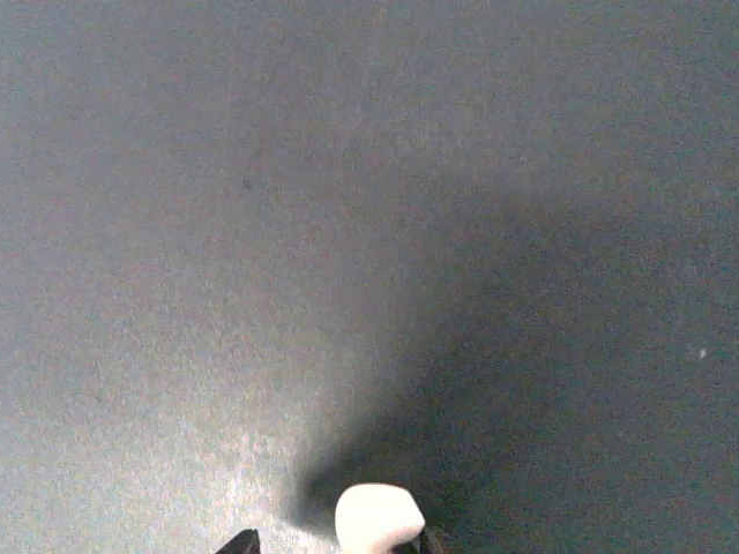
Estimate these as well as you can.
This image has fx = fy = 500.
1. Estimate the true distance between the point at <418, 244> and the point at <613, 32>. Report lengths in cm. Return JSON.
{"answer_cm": 5.8}
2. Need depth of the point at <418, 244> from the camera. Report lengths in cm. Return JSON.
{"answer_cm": 11.4}
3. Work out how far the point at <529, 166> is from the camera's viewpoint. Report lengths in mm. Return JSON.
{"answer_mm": 109}
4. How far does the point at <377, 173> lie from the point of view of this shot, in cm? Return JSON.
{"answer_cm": 11.6}
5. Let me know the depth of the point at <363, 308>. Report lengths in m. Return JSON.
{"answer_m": 0.116}
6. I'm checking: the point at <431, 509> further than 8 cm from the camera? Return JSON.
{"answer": true}
